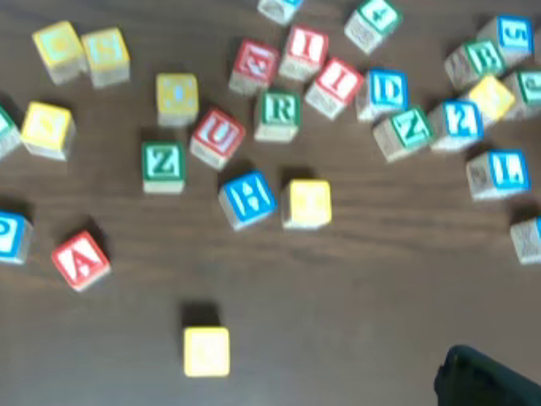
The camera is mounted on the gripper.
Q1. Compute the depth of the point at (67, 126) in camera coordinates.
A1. The range from the camera to the point at (67, 126) is 357 mm.

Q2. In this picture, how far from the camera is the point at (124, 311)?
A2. From where the picture was taken, the point at (124, 311) is about 365 mm away.

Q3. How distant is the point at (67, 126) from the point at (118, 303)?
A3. The point at (118, 303) and the point at (67, 126) are 135 mm apart.

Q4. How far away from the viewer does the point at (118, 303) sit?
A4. The estimated depth of the point at (118, 303) from the camera is 365 mm.

